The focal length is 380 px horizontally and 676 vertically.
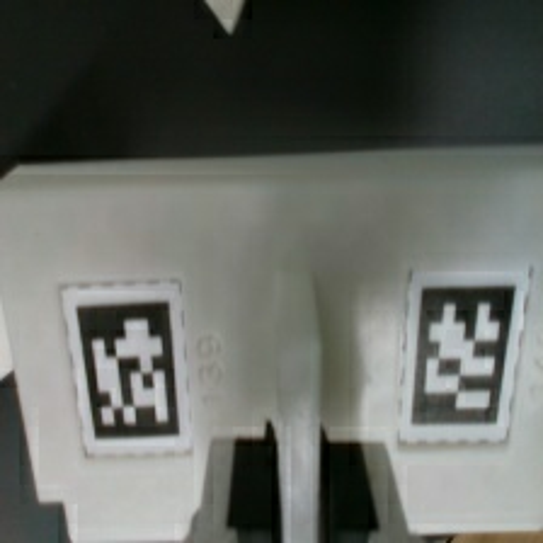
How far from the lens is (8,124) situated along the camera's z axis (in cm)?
16.8

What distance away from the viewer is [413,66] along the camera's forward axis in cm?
14.1

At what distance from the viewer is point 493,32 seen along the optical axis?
0.134 metres

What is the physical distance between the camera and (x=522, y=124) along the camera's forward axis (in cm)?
14.3

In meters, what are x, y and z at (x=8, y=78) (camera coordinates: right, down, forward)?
(-0.113, -0.045, 0.162)

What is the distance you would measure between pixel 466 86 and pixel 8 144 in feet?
0.630

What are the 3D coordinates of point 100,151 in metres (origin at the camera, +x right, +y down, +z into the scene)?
(-0.076, -0.028, 0.167)

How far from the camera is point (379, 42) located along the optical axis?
14.0 cm

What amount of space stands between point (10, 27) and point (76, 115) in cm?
3.0

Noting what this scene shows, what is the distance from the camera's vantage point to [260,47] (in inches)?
5.72

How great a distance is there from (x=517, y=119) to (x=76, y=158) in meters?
0.179

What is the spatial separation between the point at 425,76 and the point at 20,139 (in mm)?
170

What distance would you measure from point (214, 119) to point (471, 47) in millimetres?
97

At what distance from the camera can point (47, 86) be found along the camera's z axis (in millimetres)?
161

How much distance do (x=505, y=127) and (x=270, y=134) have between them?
0.291ft

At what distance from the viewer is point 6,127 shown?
0.169 m

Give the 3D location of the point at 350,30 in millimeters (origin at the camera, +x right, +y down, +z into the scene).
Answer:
(27, -49, 140)

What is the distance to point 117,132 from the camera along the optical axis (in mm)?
163
